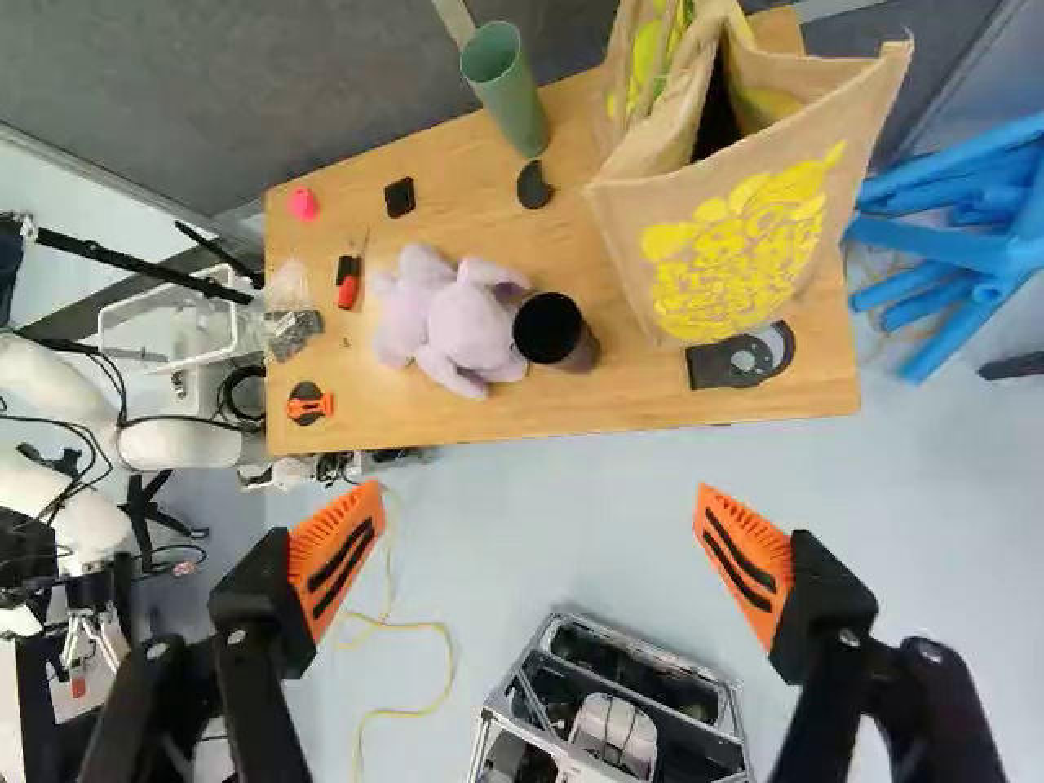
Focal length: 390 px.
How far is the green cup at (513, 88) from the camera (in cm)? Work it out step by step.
Actual span ~ 7.8 cm
Edges: (482, 99), (533, 83)
Span in the image = sqrt((533 - 482)**2 + (99 - 83)**2) = 53 px
Distance from the camera = focal length * actual span / span in the image = 390 * 7.8 / 53 = 57.4 cm
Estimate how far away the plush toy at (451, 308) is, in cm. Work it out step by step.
Actual span ~ 16.6 cm
Edges: (435, 378), (462, 262)
Span in the image = sqrt((462 - 435)**2 + (378 - 262)**2) = 119 px
Distance from the camera = focal length * actual span / span in the image = 390 * 16.6 / 119 = 54.4 cm
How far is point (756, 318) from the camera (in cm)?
50.9
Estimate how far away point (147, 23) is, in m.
0.547
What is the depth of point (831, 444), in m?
1.123
